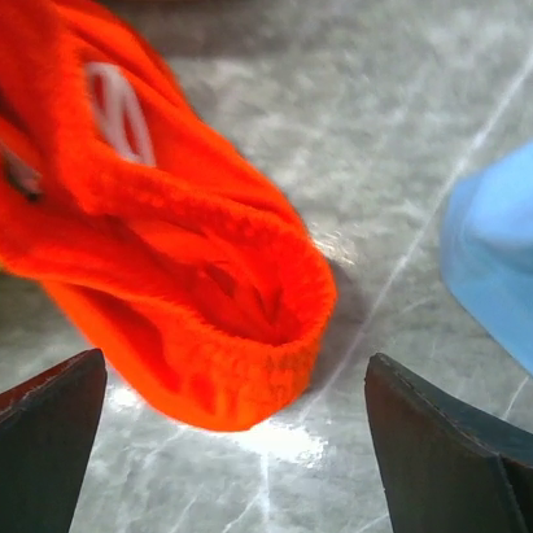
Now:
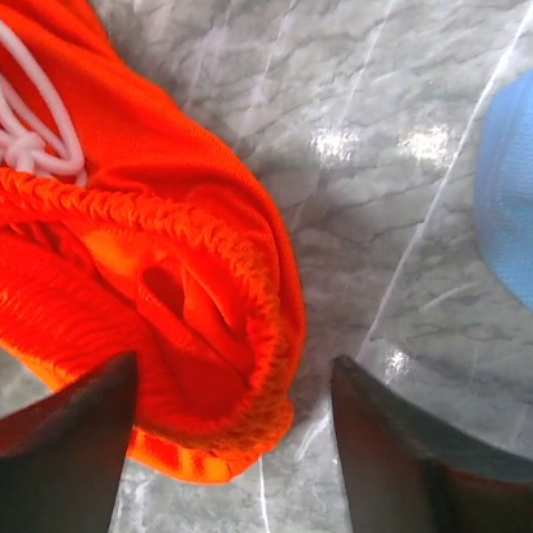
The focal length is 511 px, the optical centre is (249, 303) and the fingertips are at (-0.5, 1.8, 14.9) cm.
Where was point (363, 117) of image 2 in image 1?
[372, 185]
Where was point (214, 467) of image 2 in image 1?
[244, 412]
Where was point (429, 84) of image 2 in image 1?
[416, 171]
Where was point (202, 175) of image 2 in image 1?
[257, 204]
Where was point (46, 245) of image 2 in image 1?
[115, 239]
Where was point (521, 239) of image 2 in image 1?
[469, 267]
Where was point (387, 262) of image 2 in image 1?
[380, 279]
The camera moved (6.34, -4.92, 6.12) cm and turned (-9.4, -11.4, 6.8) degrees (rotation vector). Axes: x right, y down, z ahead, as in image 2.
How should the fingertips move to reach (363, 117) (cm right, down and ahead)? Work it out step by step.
Match in image 1: (372, 185)
Lens distortion: small
Corrected for the turn = (372, 185) rotated by (9.4, 11.4, -6.8) degrees = (475, 57)
Disparity in x = 475 − 363 = 112 px
Pixels from centre = 475 − 249 = 226 px
Depth = (focal length × move right − pixels from centre × move ahead) ÷ disparity = (511 × 6.34 − 226 × 6.12) ÷ 112 = (3239.74 − 1383.12) ÷ 112 = 1856.62 ÷ 112 = 16.6 cm
Right of the camera = (x − centre x) × depth ÷ focal length = (363 − 249) × 16.6 ÷ 511 = 3.7 cm
Down from the camera = (y − centre y) × depth ÷ focal length = (117 − 303) × 16.6 ÷ 511 = -6.0 cm
Offset = (right, down, depth) − fingertips = (3.7, -6.0, 16.6) − (-0.5, 1.8, 14.9) = (4.2, -7.8, 1.7) cm
Between the fingers? no
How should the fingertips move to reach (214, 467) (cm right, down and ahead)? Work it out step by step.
Match in image 1: (244, 412)
Lens distortion: small
Corrected for the turn = (244, 412) rotated by (9.4, 11.4, -6.8) degrees = (354, 322)
Disparity in y = 322 − 467 = -145 px
Pixels from centre = 322 − 303 = 19 px
Depth = (focal length × move down − pixels from centre × move ahead) ÷ disparity = (511 × (-4.92) − 19 × 6.12) ÷ (-145) = (-2514.12 − 116.28) ÷ (-145) = -2630.4 ÷ (-145) = 18.1 cm
Right of the camera = (x − centre x) × depth ÷ focal length = (214 − 249) × 18.1 ÷ 511 = -1.2 cm
Down from the camera = (y − centre y) × depth ÷ focal length = (467 − 303) × 18.1 ÷ 511 = 5.8 cm
Offset = (right, down, depth) − fingertips = (-1.2, 5.8, 18.1) − (-0.5, 1.8, 14.9) = (-0.7, 4.0, 3.2) cm
Between the fingers? no
